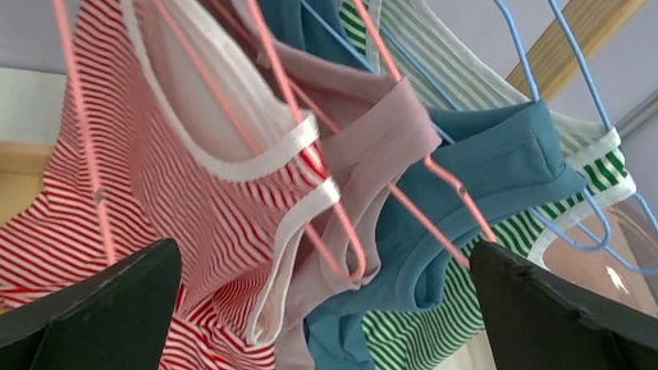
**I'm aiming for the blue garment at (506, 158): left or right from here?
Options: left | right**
right

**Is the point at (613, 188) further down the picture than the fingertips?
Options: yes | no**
no

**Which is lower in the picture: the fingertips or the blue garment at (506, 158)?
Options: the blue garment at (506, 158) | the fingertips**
the fingertips

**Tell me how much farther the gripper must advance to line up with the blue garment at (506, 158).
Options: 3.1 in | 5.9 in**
5.9 in

